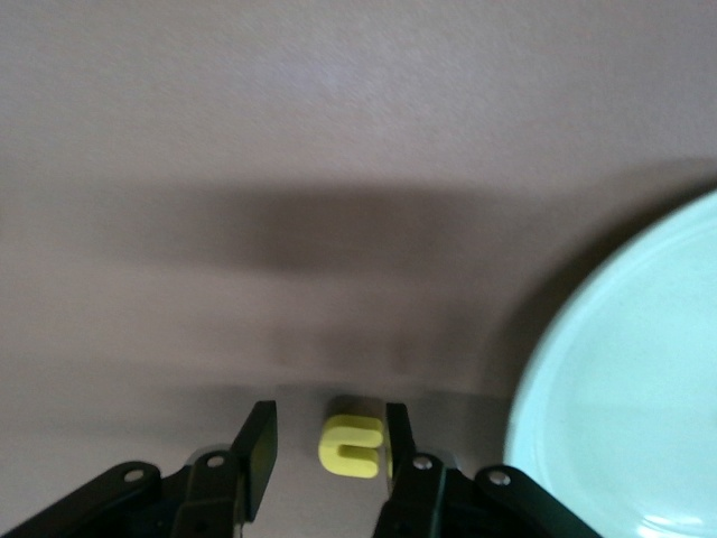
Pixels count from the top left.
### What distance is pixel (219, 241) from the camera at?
around 15.5 centimeters

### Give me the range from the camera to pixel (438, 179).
around 14.7 centimeters

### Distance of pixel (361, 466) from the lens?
around 16.7 centimeters

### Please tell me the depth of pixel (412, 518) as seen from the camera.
around 8.9 centimeters

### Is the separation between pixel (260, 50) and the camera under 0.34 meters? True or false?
true

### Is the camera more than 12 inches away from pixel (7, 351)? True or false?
false

